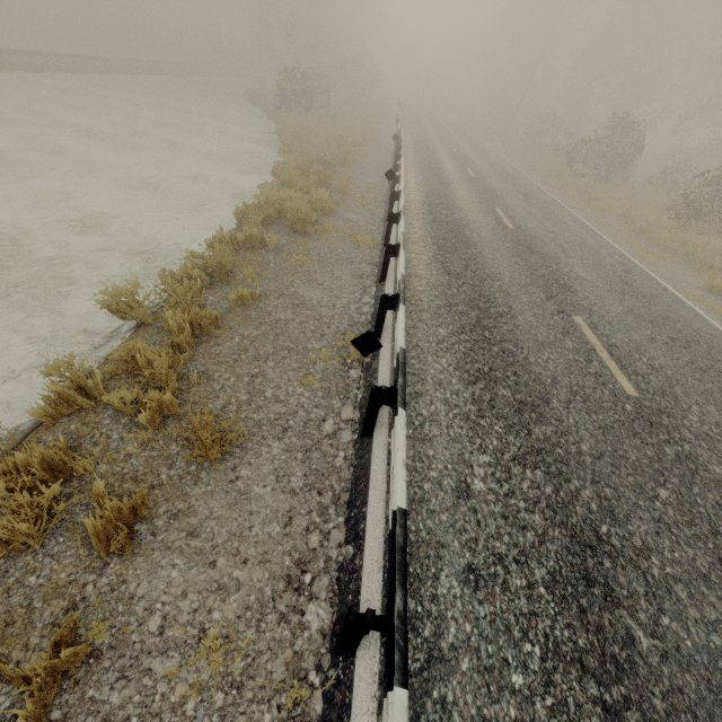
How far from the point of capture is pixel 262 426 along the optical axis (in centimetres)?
421

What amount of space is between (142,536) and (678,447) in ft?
19.8

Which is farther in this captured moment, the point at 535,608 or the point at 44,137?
the point at 44,137

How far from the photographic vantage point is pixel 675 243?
490 inches

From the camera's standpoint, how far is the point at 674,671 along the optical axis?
2.66 meters

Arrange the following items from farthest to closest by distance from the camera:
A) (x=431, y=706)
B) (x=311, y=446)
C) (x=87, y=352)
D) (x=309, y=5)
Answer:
(x=309, y=5)
(x=87, y=352)
(x=311, y=446)
(x=431, y=706)

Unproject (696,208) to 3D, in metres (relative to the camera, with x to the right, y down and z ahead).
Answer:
(13.44, -6.12, 14.46)

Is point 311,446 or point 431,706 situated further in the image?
point 311,446

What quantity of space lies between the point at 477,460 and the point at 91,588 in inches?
143

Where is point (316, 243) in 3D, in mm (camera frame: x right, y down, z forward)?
(-1077, -2850, 8727)

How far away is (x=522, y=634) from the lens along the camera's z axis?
9.02 ft

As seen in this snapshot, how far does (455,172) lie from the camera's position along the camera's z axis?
56.1 ft

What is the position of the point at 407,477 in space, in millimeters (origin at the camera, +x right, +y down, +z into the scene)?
(485, 1210, 3742)

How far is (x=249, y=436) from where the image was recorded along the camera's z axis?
161 inches

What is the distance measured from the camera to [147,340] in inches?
205

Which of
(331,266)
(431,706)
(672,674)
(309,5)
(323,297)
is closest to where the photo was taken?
(431,706)

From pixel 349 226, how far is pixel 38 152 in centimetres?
1250

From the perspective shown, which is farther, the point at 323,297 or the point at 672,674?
the point at 323,297

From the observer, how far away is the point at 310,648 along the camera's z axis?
266cm

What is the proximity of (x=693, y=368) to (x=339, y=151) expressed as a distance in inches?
595

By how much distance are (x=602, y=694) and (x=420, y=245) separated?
8.33 metres
